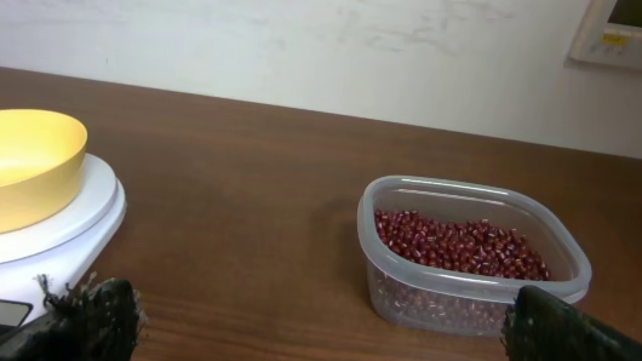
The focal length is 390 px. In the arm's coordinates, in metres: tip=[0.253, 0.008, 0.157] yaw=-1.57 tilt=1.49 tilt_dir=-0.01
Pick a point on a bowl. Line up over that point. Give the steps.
Bowl: pixel (431, 298)
Going straight down, the gripper lands: below the image
Error right in the image ≈ 0.085 m
Error up in the image ≈ 0.118 m
Image right, in the arm's axes = (cos(yaw), sin(yaw)) = (cos(-1.57), sin(-1.57)) = (0.001, -1.000)
Image up, in the arm's axes = (-sin(yaw), cos(yaw)) = (1.000, 0.001)
Move = error right · image right + error up · image up = 0.085 · (0.001, -1.000) + 0.118 · (1.000, 0.001) = (0.118, -0.085) m
Goal = tip + move = (0.253, 0.008) + (0.118, -0.085) = (0.371, -0.077) m
Length of the move = √(0.118² + (-0.085)²) = 0.145 m
Lined up before the move (within 0.02 m)? 0.145 ≥ 0.02, so no
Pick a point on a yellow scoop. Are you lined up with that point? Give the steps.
Yellow scoop: pixel (13, 150)
Going straight down, the gripper lands: below the image
Error right in the image ≈ -0.254 m
Error up in the image ≈ 0.221 m
Image right, in the arm's axes = (cos(yaw), sin(yaw)) = (cos(-1.57), sin(-1.57)) = (0.001, -1.000)
Image up, in the arm's axes = (-sin(yaw), cos(yaw)) = (1.000, 0.001)
Move = error right · image right + error up · image up = -0.254 · (0.001, -1.000) + 0.221 · (1.000, 0.001) = (0.221, 0.254) m
Goal = tip + move = (0.253, 0.008) + (0.221, 0.254) = (0.474, 0.262) m
Length of the move = √(0.221² + 0.254²) = 0.337 m
Lined up (within 0.02 m)? 0.337 ≥ 0.02, so no
